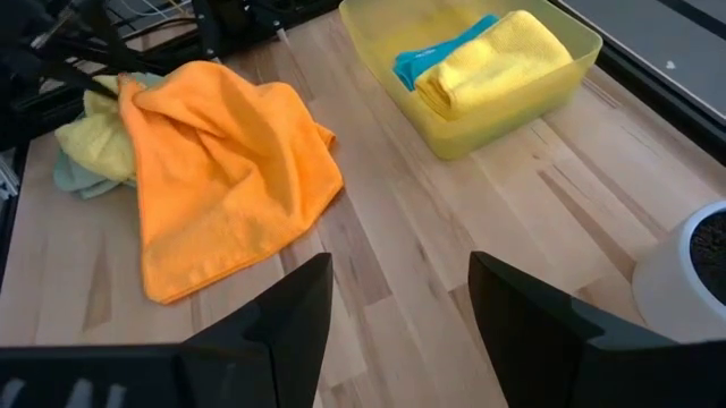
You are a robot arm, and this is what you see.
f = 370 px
The orange towel at (241, 180), compared to the yellow towel at (517, 51), appears on the left side in the image.
Compared with the orange towel at (241, 180), the potted plant sits to the right in the photo.
In image terms, the vertical direction the yellow towel at (517, 51) must move to reach the potted plant is down.
versus the potted plant, the orange towel at (241, 180) in camera depth: farther
The depth of the potted plant relative to the yellow towel at (517, 51), from the camera's perspective: closer.
Vertical direction of the orange towel at (241, 180) from the yellow towel at (517, 51) in the frame: down
